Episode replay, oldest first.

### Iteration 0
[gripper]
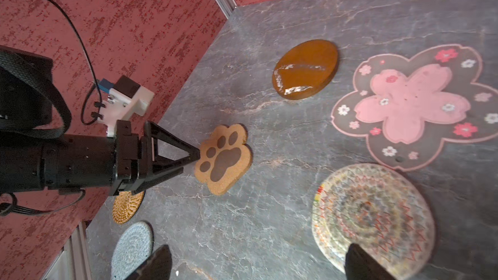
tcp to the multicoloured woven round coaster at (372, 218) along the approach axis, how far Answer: 0.074 meters.

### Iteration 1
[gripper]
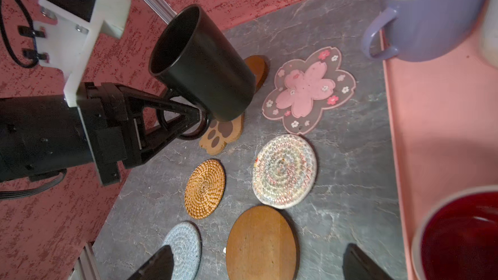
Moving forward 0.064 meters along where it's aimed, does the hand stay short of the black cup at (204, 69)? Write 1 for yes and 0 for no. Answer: 1
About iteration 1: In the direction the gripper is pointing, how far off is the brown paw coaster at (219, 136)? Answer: 0.304 meters.

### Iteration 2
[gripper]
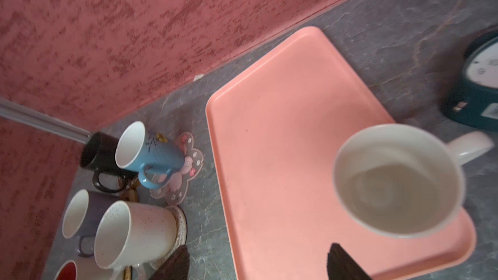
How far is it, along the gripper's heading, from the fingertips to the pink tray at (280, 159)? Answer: 0.203 meters.

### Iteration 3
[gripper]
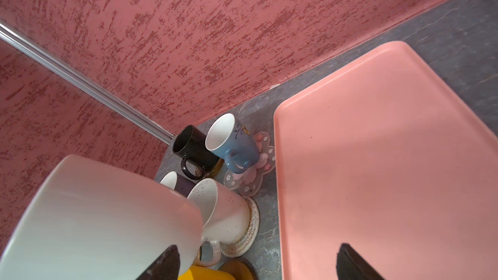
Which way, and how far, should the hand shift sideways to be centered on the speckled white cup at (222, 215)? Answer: Left 0.048 meters.
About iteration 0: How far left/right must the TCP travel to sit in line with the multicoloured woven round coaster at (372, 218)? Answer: Right 0.116 meters.
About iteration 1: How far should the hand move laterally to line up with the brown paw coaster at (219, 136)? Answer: Left 0.071 meters.
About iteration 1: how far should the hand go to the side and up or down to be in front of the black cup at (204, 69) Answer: Left 0.047 meters and up 0.068 meters.
